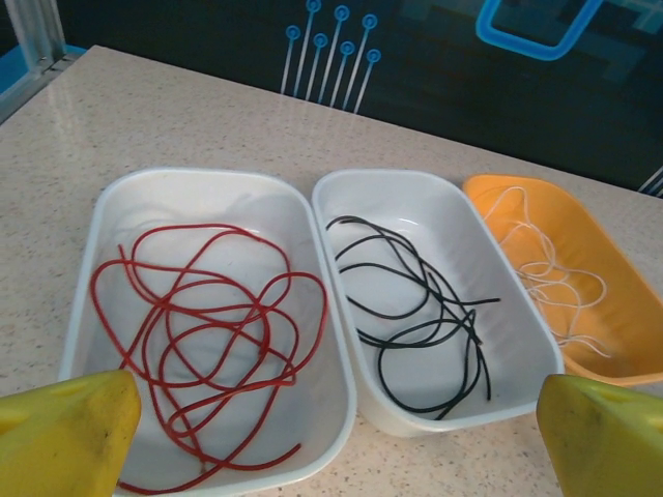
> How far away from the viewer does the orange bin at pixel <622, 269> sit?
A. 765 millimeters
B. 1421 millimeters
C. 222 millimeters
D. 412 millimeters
D. 412 millimeters
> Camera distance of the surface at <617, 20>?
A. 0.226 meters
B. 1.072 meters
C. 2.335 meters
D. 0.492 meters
D. 0.492 meters
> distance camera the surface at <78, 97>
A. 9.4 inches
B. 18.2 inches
B. 18.2 inches
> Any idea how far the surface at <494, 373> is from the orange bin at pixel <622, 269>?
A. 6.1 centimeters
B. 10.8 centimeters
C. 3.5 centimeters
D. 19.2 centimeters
D. 19.2 centimeters
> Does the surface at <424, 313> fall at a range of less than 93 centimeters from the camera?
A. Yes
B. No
A. Yes
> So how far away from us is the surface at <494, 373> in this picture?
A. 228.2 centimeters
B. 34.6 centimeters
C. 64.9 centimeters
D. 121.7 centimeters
B. 34.6 centimeters
